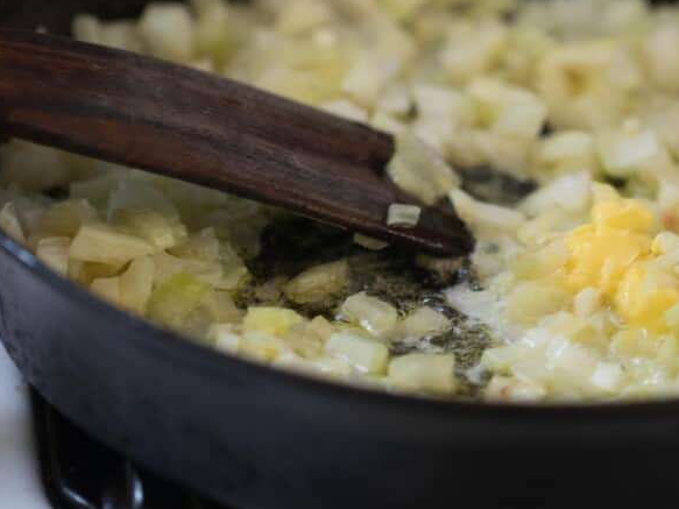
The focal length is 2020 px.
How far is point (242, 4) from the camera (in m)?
0.565
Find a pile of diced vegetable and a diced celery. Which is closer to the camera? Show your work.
Pile of diced vegetable: at (538, 178), depth ≈ 50.8 cm
Diced celery: at (107, 246), depth ≈ 43.2 cm
Compare the depths: 43.2 < 50.8
Closer: diced celery
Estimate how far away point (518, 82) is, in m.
0.543
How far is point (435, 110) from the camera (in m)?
0.522
